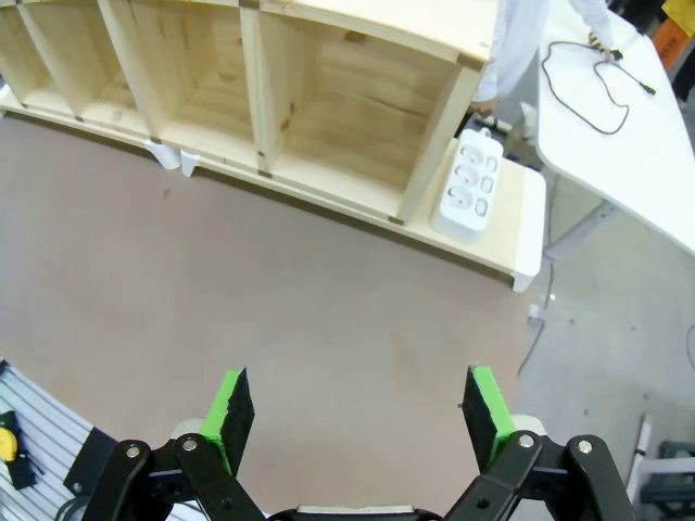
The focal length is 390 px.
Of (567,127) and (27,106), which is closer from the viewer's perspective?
(27,106)

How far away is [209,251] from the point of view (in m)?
0.537

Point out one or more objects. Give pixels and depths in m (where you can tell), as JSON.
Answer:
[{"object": "white side table", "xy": [642, 185], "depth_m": 0.735}, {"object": "cable", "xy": [559, 100]}]

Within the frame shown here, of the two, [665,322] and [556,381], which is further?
[665,322]

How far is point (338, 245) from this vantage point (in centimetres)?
56.3

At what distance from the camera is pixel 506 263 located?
52.6 cm

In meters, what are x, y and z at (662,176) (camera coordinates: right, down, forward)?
(0.819, -0.240, 0.769)

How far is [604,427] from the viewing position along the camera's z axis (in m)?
1.407

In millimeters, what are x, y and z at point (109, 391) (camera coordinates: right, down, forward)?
(-322, 165, 445)

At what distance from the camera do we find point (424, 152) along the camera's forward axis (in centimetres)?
39.4

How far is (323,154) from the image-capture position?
53.8cm

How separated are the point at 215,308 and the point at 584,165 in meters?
0.767

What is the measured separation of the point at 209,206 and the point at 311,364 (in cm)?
27.7

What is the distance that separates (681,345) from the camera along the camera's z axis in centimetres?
162.8

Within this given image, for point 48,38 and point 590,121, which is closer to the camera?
point 48,38

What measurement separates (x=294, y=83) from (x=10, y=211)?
22.20 inches

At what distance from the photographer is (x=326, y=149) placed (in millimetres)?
542

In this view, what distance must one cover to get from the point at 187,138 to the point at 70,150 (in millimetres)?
282
